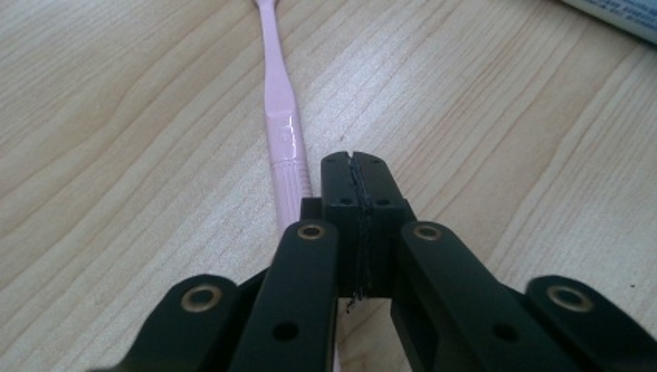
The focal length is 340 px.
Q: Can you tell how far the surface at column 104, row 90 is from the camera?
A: 12.8 cm.
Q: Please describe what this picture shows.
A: A black robotic gripper with its jaws closed is held over a light wood-grain surface where a pale pink toothbrush lies, with part of a light-coloured item with printed text in the top right corner.
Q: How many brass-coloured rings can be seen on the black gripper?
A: There are four brass-coloured rings.
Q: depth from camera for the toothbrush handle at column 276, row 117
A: 12.7 cm.
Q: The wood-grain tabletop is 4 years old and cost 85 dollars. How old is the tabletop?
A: 4 years old.
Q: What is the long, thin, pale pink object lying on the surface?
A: It is a toothbrush.
